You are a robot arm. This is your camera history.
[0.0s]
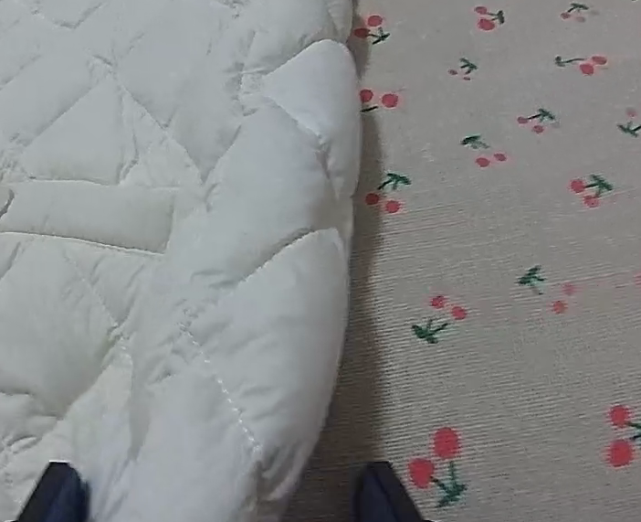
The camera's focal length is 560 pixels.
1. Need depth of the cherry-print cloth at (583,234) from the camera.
0.147 m
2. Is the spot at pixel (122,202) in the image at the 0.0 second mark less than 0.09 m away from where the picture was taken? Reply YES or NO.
NO
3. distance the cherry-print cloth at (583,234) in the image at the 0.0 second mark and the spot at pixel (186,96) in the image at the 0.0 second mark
0.129 m
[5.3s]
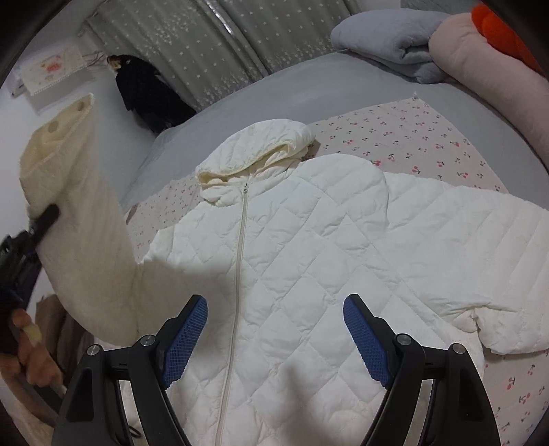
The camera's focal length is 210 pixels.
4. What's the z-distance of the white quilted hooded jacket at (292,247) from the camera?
0.248 m
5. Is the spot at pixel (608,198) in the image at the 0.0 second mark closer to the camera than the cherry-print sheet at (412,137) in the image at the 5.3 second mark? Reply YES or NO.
YES
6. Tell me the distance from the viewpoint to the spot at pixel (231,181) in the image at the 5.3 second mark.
0.391 m
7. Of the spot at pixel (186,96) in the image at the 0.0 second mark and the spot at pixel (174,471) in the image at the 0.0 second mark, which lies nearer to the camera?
The spot at pixel (174,471) in the image at the 0.0 second mark
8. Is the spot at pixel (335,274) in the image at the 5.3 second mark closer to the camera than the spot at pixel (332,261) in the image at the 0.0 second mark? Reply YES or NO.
NO
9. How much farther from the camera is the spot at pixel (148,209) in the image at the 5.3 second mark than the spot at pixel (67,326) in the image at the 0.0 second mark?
0.483 m
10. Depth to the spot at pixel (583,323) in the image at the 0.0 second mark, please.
0.134 m
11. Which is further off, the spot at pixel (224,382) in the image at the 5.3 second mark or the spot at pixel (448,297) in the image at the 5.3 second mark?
The spot at pixel (224,382) in the image at the 5.3 second mark
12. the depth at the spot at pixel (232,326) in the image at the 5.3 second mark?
0.232 m
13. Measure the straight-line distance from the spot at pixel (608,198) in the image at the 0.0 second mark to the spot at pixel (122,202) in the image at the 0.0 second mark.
0.144 m
